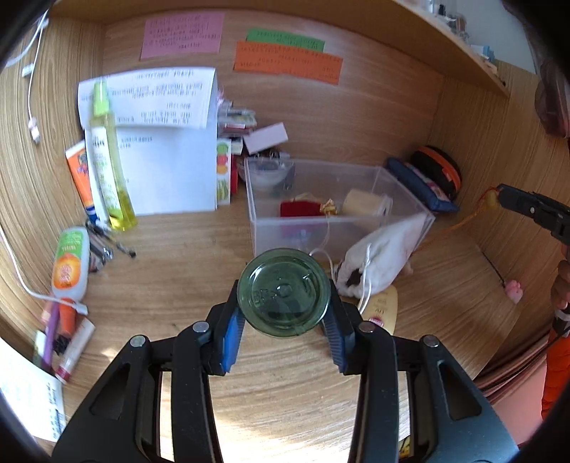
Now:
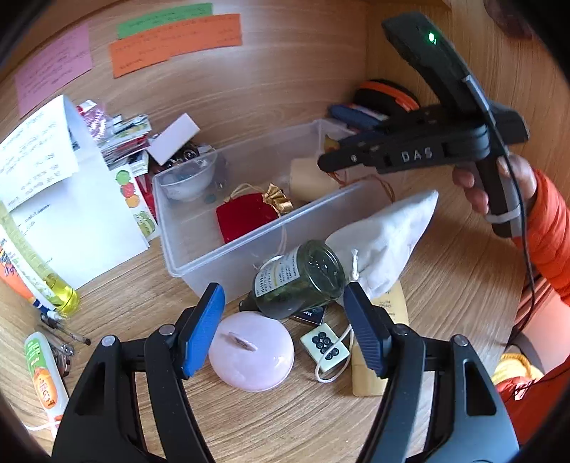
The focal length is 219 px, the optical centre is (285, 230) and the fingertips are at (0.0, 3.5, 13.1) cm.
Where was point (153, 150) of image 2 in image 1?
[248, 140]
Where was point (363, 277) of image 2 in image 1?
[370, 266]
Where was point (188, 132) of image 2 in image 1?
[279, 138]
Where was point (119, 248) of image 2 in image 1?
[190, 199]
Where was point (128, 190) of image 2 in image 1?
[222, 159]
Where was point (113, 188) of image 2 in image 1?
[212, 153]
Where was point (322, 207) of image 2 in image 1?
[363, 223]
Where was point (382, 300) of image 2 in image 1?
[381, 300]
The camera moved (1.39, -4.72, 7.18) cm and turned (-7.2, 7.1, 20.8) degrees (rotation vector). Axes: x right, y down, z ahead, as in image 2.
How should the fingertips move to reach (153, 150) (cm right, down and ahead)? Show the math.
Match in image 1: (248, 140)
Lens distortion: too large to triangulate
Depth by eye ≈ 23.3 cm
Right of the camera ≈ -17.1 cm
Down from the camera ≈ -10.4 cm
From the fingertips = (right, down, depth) − fingertips = (-17.1, -10.4, 23.3) − (0.0, 3.5, 13.1) = (-17.1, -13.9, 10.2) cm
Between the fingers? no
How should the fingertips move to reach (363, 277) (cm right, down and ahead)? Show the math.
Match in image 1: (370, 266)
Lens distortion: small
With the camera's turn undone = (370, 266) rotated by (7.2, -7.1, -20.8) degrees = (342, 212)
Shift in y = 212 − 277 = -65 px
Pixels from centre = 212 − 230 = -18 px
Depth = (focal length × move down − pixels from centre × move ahead) ÷ shift = (219 × (-4.72) − (-18) × 7.18) ÷ (-65) = (-1033.68 − (-129.24)) ÷ (-65) = -904.44 ÷ (-65) = 13.9 cm
Right of the camera ≈ 5.3 cm
Down from the camera ≈ 3.2 cm
From the fingertips = (right, down, depth) − fingertips = (5.3, 3.2, 13.9) − (0.0, 3.5, 13.1) = (5.3, -0.3, 0.8) cm
Between the fingers? no
